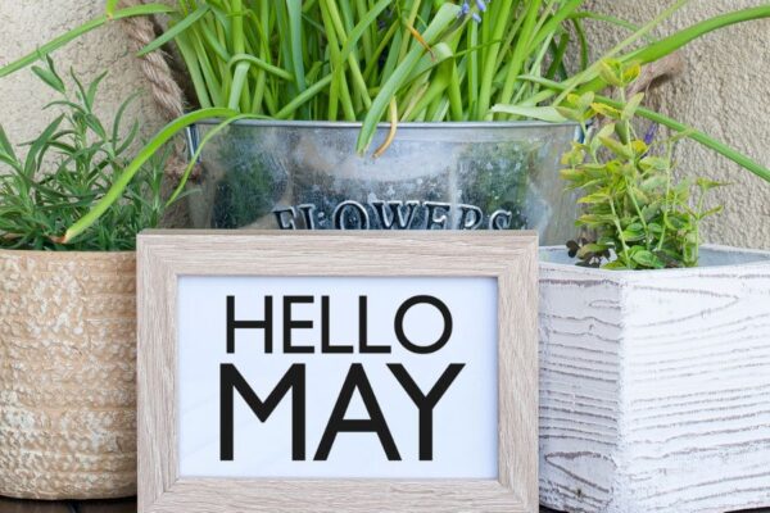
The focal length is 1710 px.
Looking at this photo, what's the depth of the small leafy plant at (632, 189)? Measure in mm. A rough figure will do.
~839mm
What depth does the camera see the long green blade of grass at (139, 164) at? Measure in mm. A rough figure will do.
~829mm
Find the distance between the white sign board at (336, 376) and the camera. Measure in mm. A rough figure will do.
~817mm
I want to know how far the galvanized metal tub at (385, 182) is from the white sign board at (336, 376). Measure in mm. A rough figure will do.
~125mm
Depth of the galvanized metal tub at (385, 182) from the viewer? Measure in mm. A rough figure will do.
~893mm
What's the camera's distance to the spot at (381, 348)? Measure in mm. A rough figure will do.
~817mm
